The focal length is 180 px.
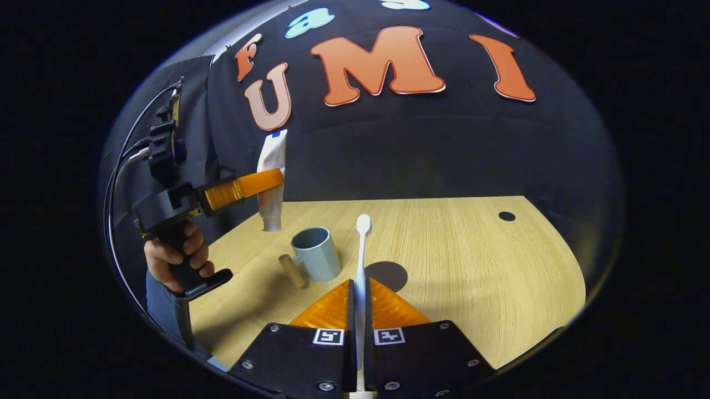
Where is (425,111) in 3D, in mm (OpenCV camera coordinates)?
(188, -292, 398)

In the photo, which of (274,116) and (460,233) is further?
(274,116)

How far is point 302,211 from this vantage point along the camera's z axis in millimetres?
661

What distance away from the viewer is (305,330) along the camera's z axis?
0.062 meters

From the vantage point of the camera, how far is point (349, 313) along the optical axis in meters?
0.089

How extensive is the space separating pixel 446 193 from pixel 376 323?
21.20 inches

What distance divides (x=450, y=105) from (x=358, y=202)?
0.482 meters

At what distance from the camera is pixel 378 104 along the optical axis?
43.6 centimetres

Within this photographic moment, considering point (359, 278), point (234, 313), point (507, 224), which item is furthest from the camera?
point (507, 224)

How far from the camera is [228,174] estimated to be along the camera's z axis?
30.29 inches

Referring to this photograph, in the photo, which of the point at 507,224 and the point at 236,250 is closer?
the point at 507,224

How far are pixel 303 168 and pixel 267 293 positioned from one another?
0.534 m

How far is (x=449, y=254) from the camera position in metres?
0.310

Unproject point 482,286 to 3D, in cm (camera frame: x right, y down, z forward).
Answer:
(21.1, 15.7, 21.1)

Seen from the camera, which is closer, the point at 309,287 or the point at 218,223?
the point at 309,287

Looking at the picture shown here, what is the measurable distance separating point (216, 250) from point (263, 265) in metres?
0.298

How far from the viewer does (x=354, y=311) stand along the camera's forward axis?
93mm

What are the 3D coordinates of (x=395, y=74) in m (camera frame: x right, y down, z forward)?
(0.107, -0.408, 0.353)

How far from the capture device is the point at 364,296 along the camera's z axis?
120 mm

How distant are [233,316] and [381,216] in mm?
490

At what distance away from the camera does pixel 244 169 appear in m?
0.772

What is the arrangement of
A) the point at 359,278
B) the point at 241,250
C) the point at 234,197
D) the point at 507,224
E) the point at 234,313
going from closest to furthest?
the point at 359,278, the point at 234,197, the point at 234,313, the point at 507,224, the point at 241,250

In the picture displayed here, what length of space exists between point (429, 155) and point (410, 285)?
0.401 metres
